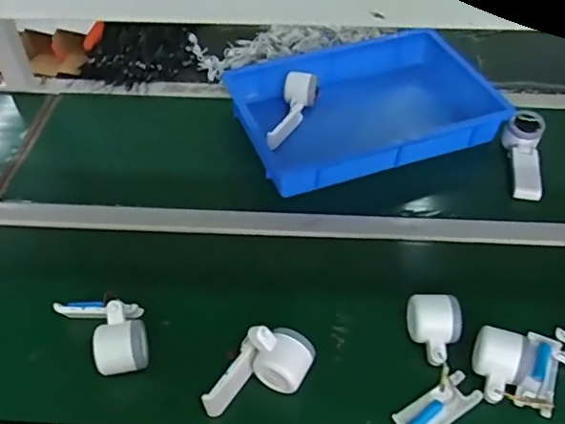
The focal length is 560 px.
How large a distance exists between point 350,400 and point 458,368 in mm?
134

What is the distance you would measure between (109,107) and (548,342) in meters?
0.828

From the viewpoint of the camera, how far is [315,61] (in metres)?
1.028

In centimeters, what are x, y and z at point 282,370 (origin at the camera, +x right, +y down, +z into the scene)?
(0.1, 18.1, 64.7)

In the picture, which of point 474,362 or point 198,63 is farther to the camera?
point 198,63

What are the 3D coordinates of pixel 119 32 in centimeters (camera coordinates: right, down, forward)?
(-34.0, -37.4, 117.5)

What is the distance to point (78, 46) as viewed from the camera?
3.728 ft

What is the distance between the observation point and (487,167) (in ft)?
3.109

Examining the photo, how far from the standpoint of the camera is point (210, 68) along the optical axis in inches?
44.18

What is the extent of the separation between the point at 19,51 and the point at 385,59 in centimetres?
70.1

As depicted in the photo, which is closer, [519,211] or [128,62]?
[519,211]

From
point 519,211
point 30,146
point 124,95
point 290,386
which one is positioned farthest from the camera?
point 124,95

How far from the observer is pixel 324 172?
0.892 metres

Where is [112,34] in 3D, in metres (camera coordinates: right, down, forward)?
(-0.354, -0.368, 1.169)

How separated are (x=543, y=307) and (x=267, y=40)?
70.9cm

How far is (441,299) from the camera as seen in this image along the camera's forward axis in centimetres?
68.3

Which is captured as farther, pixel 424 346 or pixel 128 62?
pixel 128 62

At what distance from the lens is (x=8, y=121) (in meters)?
1.085

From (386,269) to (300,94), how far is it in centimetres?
36.7

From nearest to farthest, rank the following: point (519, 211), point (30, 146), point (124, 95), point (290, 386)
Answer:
point (290, 386)
point (519, 211)
point (30, 146)
point (124, 95)

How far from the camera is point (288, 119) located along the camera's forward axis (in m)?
0.971

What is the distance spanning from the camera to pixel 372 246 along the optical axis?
82.3 centimetres

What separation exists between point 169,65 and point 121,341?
657mm
